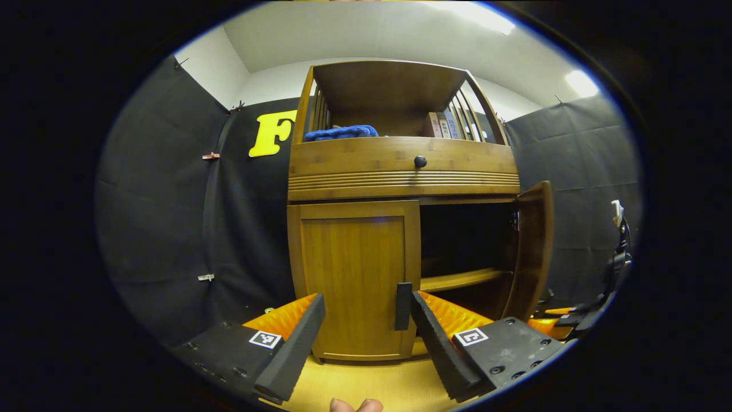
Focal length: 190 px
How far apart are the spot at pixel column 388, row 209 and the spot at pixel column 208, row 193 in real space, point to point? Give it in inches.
around 36.7 in
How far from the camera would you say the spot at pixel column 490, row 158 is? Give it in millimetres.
around 354 mm
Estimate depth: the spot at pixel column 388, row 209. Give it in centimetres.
around 36.1 cm
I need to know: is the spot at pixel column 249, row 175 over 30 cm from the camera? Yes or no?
yes
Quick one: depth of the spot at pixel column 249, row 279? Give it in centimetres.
around 75.5 cm
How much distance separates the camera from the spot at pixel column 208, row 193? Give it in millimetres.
around 694 mm
